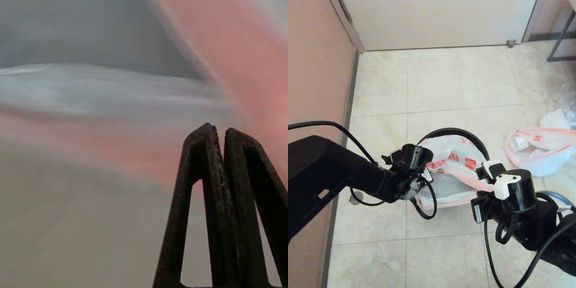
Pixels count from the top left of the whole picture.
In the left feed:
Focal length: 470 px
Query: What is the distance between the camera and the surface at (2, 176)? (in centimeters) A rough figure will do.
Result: I'd estimate 51 centimeters.
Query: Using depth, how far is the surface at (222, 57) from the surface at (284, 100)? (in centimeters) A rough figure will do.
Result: The distance is about 7 centimeters.
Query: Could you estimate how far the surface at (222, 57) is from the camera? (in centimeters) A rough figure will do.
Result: The camera is 43 centimeters from the surface at (222, 57).
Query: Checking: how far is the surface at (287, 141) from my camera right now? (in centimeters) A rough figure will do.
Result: About 43 centimeters.
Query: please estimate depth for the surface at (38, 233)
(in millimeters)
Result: Somewhere near 501 millimeters.
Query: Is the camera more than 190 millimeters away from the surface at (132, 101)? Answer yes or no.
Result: Yes
